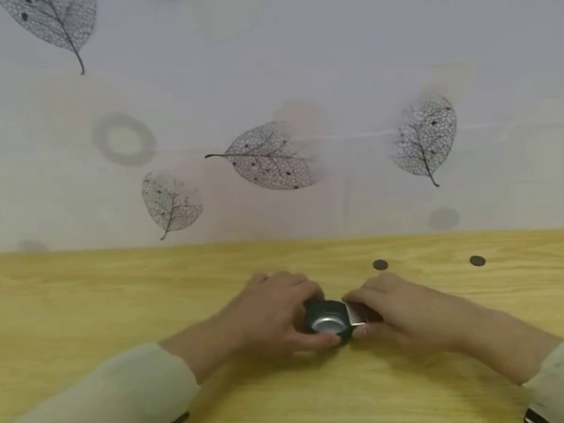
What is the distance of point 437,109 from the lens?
0.524 meters

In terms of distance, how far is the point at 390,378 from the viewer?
43.9 centimetres

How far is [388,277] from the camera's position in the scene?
0.468m

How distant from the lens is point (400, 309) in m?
0.422

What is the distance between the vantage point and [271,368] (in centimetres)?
46.2

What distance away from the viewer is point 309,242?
0.638 meters

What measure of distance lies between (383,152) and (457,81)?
116mm

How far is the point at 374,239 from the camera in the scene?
0.636 meters

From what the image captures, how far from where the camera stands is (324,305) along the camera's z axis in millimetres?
514

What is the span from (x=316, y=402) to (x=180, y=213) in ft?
1.070

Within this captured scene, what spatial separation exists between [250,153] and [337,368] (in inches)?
11.64

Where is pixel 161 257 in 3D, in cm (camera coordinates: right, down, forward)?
(-16.7, 7.2, 62.5)

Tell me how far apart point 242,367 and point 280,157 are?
27.9 cm

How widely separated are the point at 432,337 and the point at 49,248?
1.754 ft

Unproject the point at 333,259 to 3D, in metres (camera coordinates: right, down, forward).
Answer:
(0.069, 0.073, 0.602)

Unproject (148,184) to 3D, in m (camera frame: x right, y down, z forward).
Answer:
(-0.169, -0.037, 0.587)

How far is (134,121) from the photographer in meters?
0.535

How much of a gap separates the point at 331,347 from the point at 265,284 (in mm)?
101
